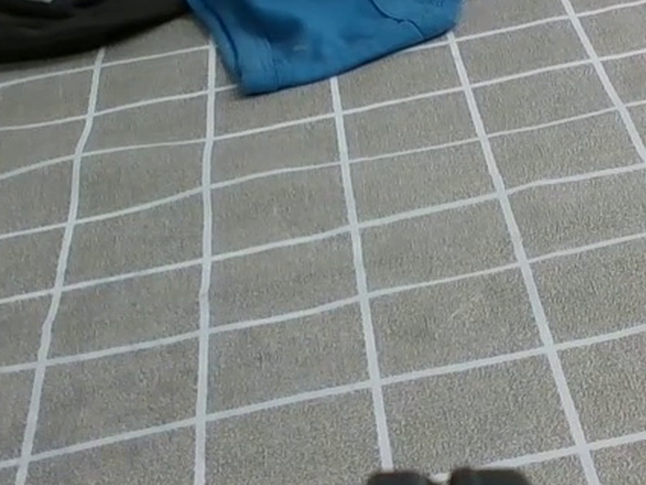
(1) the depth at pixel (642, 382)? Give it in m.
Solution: 0.361 m
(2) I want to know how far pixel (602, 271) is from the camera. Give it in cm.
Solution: 40.2 cm
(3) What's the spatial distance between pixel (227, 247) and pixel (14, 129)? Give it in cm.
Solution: 13.9 cm
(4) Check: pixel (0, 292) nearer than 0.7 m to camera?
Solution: Yes
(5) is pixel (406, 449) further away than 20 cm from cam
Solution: Yes
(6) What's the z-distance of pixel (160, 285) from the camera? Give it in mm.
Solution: 441 mm
